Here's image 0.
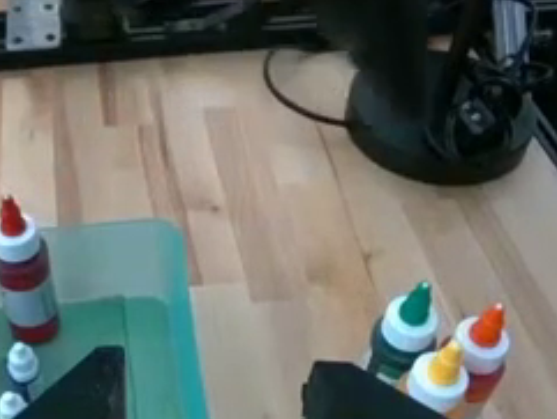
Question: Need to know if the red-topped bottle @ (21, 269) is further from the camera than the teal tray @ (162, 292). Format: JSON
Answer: {"result": false}

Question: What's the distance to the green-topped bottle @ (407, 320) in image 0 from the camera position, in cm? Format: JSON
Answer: {"result_cm": 40.4}

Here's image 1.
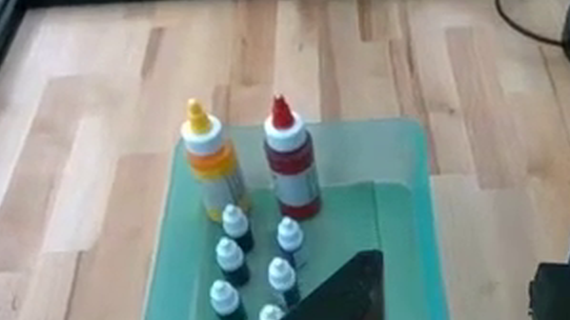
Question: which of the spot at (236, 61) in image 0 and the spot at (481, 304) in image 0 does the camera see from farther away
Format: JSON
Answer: {"result": "spot at (236, 61) in image 0"}

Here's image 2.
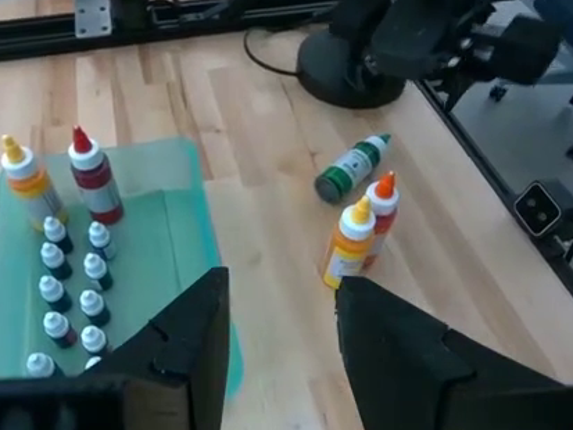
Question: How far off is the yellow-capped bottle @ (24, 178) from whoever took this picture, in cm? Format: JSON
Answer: {"result_cm": 37.5}

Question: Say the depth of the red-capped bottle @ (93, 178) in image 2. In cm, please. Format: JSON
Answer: {"result_cm": 39.8}

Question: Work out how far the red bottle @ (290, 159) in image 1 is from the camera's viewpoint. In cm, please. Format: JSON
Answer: {"result_cm": 45.0}

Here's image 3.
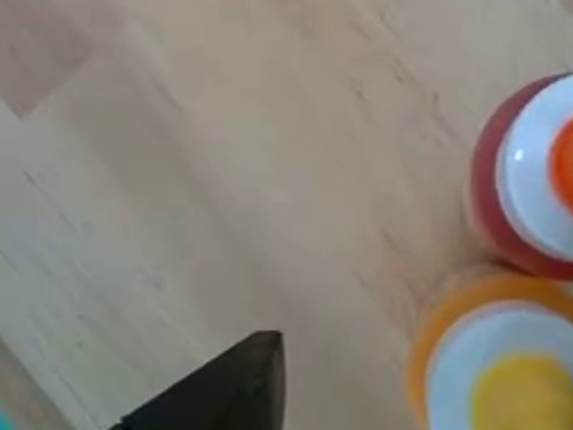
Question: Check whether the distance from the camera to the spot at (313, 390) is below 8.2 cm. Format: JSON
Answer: {"result": false}

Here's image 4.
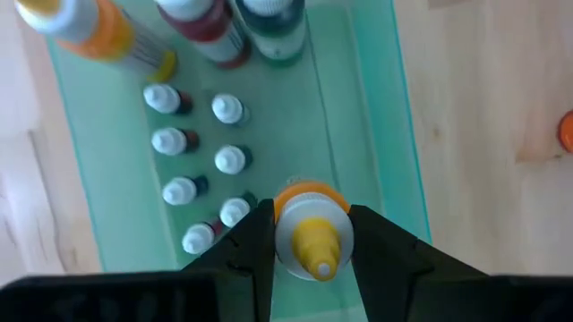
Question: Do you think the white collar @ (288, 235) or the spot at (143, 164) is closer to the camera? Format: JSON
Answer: {"result": "white collar @ (288, 235)"}

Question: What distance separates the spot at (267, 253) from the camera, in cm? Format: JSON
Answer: {"result_cm": 8.0}

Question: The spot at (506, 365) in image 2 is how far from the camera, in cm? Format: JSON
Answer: {"result_cm": 6.6}

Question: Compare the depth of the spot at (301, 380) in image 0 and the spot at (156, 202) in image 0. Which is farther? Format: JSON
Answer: {"result": "spot at (156, 202) in image 0"}

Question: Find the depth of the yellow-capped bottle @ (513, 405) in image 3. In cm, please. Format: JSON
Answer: {"result_cm": 8.9}

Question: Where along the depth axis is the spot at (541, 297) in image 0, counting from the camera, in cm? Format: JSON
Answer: {"result_cm": 55.5}

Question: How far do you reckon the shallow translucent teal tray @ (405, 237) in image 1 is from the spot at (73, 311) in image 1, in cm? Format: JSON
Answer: {"result_cm": 24.9}

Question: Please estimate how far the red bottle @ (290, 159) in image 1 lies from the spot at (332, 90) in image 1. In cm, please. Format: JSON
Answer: {"result_cm": 16.8}

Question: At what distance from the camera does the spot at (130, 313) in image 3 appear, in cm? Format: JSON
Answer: {"result_cm": 21.0}

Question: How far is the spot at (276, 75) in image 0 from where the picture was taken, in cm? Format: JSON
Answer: {"result_cm": 70.9}

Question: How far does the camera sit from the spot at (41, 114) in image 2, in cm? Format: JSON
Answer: {"result_cm": 53.8}

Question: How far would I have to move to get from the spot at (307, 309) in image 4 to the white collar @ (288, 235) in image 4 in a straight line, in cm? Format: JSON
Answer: {"result_cm": 16.6}

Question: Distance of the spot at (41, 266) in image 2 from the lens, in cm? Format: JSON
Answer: {"result_cm": 41.6}

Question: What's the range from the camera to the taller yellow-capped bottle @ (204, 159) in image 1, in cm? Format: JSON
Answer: {"result_cm": 45.4}

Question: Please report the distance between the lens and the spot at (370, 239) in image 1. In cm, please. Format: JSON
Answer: {"result_cm": 48.2}

